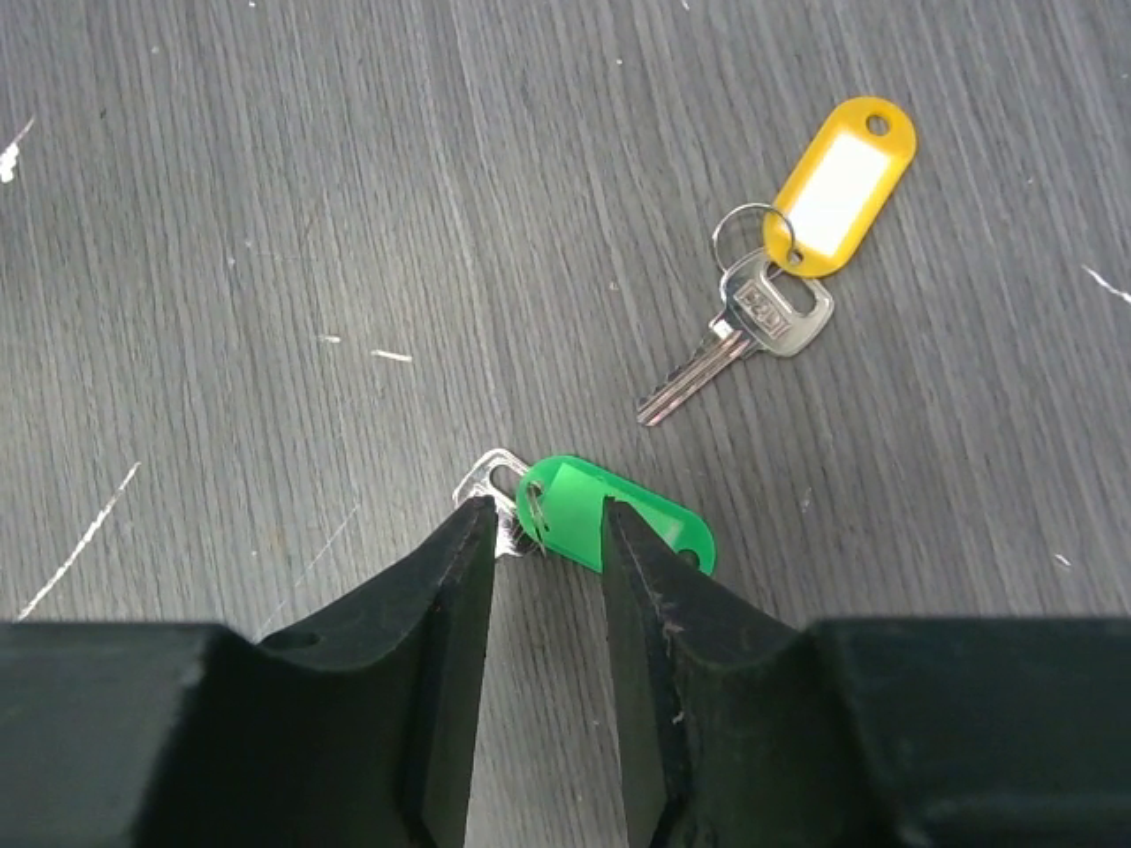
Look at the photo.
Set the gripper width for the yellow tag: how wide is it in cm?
2.2 cm.

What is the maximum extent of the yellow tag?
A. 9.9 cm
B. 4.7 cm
B

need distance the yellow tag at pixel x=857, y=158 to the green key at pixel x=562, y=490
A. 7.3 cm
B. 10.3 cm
B

